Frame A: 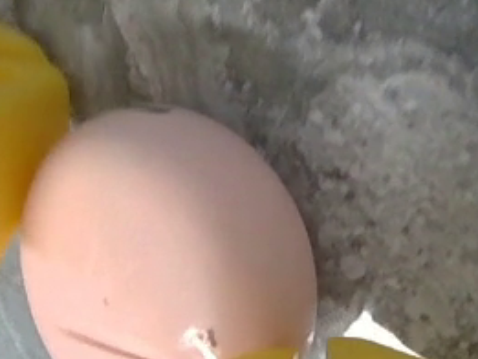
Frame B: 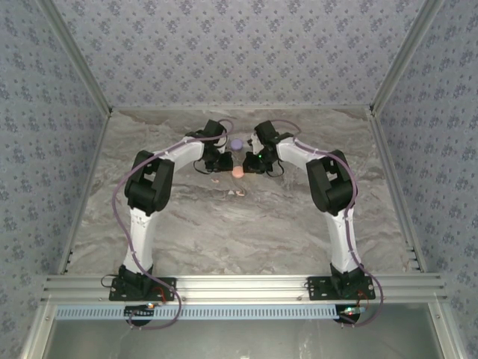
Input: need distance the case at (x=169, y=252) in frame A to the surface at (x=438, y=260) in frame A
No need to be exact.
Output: 0.04 m
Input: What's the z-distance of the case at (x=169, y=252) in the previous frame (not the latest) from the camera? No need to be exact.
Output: 0.09 m
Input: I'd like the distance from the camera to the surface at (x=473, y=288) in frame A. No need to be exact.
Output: 0.09 m
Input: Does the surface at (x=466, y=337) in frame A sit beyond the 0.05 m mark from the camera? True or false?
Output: true
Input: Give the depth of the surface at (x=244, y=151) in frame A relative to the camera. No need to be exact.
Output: 0.10 m
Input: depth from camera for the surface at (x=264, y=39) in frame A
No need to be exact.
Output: 0.10 m
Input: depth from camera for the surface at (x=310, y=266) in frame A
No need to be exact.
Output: 0.10 m
